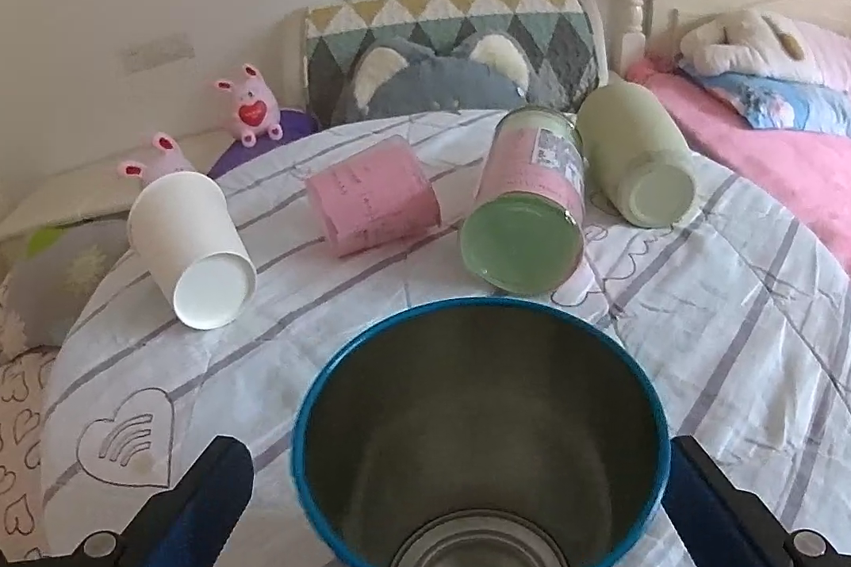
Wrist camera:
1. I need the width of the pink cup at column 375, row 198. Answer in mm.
67
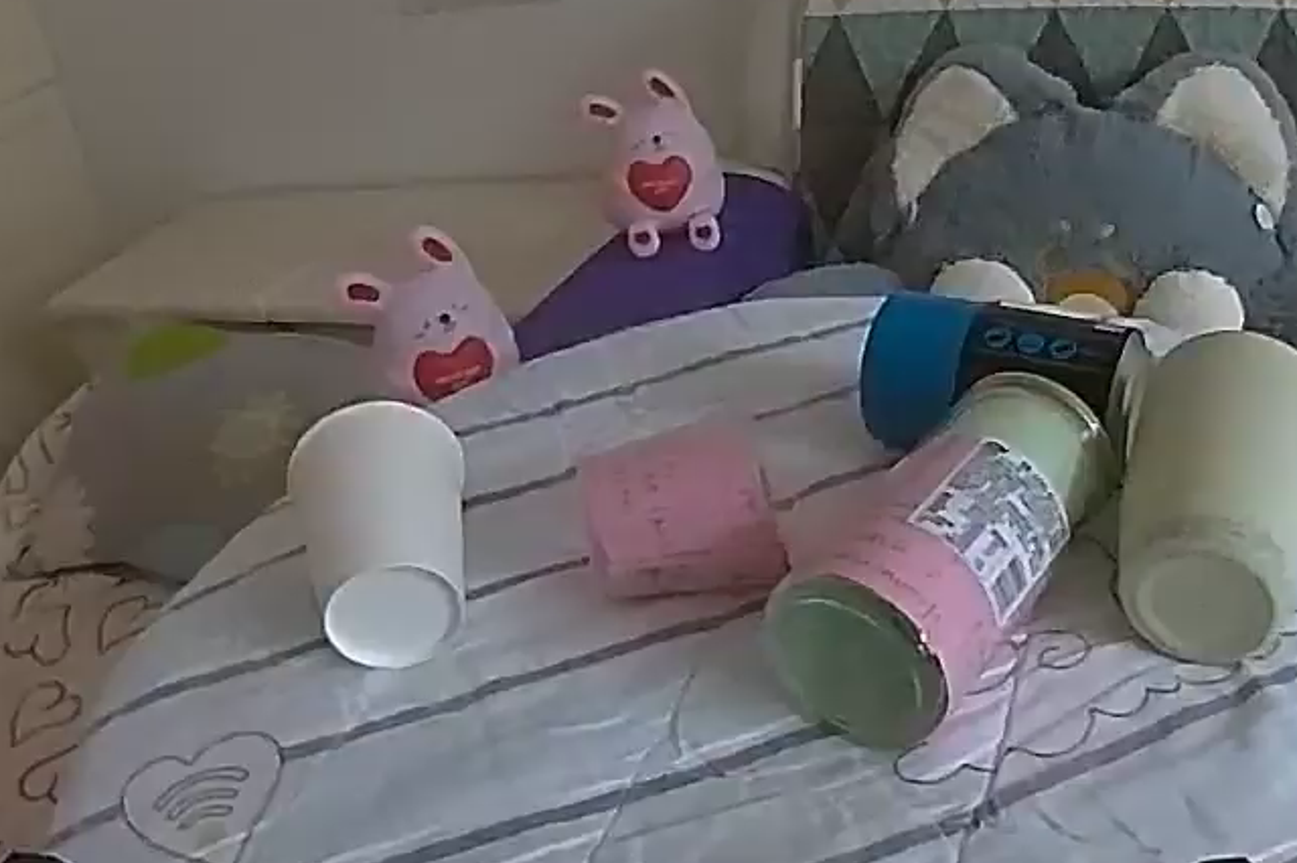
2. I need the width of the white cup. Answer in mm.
59
